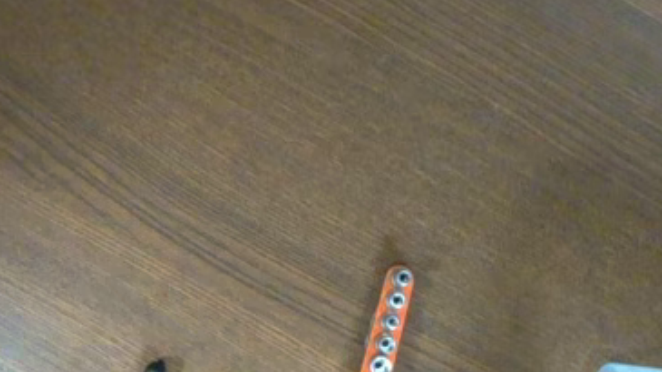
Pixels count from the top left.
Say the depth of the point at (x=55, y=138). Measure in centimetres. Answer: 34.7 centimetres
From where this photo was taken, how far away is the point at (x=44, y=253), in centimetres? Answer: 33.6 centimetres
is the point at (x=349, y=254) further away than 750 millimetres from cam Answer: no
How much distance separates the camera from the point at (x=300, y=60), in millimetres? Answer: 365 millimetres
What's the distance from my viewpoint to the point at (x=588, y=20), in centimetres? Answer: 38.1 centimetres
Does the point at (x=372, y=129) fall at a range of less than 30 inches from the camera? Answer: yes
